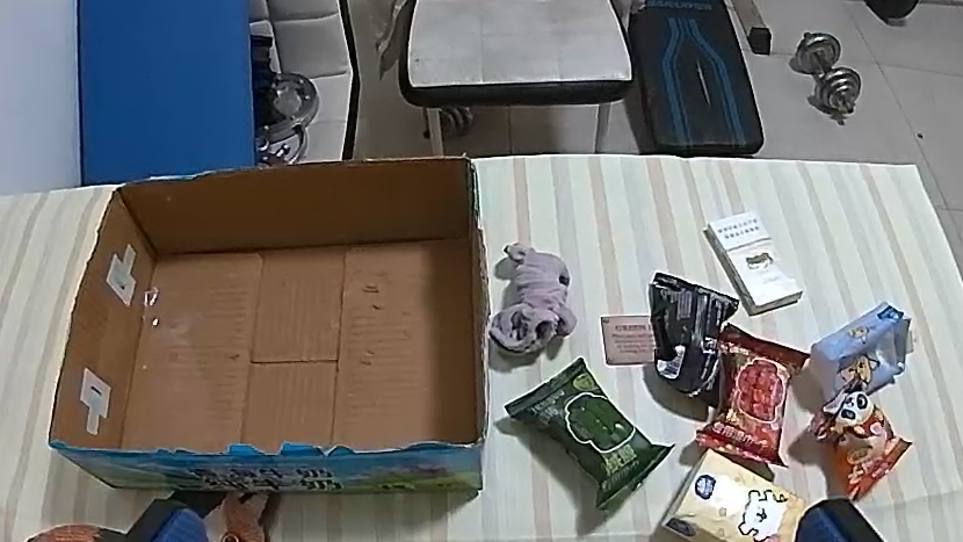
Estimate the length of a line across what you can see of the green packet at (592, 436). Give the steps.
Physical size ≈ 11.2 cm
Endpoints: (541, 384), (639, 484)
Size in the image = √((639 - 541)² + (484 - 384)²) = 140 px
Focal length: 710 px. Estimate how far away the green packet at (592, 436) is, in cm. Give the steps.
Depth = focal length × physical size / size in the image = 710 × 11.2 / 140 = 56.8 cm
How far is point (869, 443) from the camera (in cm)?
53.7
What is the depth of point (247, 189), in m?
0.59
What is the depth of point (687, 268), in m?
0.65
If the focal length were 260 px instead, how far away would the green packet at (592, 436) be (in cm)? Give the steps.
Depth = focal length × physical size / size in the image = 260 × 11.2 / 140 = 20.8 cm
